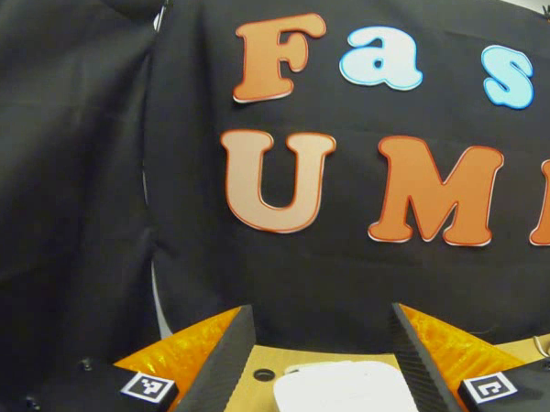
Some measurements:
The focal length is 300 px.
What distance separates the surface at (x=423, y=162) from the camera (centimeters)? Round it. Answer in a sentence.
It's 68 cm away.

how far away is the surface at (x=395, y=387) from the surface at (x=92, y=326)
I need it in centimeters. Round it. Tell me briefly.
Approximately 77 cm.

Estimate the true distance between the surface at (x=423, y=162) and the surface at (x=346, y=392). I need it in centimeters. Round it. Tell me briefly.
approx 64 cm

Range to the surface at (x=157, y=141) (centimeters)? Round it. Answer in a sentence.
I'd say 88 cm.

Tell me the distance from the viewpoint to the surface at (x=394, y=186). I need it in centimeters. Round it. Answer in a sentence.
The surface at (x=394, y=186) sits about 71 cm away.

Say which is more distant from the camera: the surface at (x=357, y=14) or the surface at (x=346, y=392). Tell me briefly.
the surface at (x=357, y=14)

